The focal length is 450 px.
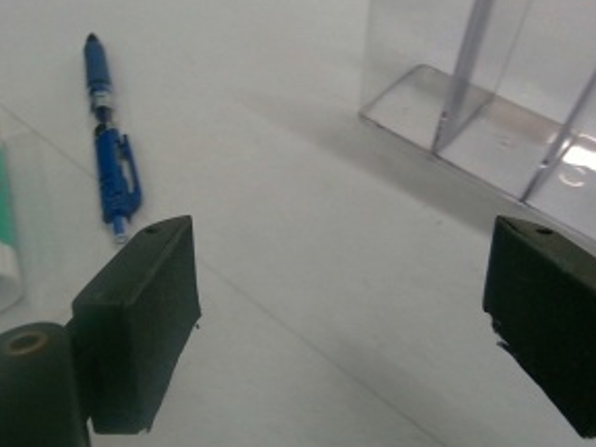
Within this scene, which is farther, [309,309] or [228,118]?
[228,118]

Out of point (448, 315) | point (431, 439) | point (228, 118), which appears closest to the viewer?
point (431, 439)

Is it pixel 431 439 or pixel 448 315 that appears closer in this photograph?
pixel 431 439

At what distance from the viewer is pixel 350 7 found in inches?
10.94

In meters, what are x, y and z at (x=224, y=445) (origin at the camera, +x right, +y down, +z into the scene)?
(-0.021, 0.064, 0.129)

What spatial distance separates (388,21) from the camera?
0.187m

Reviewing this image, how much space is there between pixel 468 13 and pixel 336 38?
10.3 centimetres

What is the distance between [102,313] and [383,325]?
0.105m

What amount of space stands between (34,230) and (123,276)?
12.9 centimetres

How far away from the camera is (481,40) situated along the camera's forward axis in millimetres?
176

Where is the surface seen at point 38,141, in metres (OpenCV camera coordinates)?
(-0.121, -0.038, 0.209)

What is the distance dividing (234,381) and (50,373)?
8.8cm

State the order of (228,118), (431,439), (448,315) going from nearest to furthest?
(431,439) < (448,315) < (228,118)

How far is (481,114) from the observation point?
21.4 cm

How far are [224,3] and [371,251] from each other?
203mm

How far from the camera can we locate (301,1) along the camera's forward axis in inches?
11.13

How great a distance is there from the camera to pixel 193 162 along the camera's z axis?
198 millimetres

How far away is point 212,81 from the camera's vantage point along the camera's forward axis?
0.234 meters

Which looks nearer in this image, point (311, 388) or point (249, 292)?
point (311, 388)

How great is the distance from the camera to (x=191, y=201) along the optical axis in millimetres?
184

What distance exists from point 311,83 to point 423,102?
0.187 ft

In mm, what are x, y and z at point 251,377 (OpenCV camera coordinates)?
(-15, 48, 141)

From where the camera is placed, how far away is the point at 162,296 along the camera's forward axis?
7.8cm
